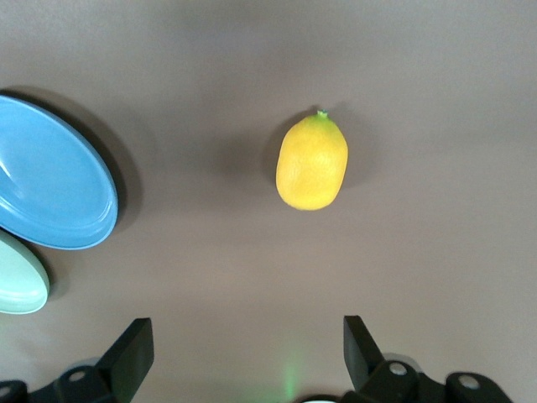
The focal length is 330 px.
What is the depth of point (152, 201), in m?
0.38
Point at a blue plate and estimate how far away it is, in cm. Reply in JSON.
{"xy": [49, 176], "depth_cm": 37.3}
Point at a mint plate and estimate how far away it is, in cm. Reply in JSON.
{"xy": [18, 281], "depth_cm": 50.8}
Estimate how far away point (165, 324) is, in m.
0.53
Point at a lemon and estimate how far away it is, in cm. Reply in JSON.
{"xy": [312, 163], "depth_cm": 26.1}
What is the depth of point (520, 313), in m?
0.40
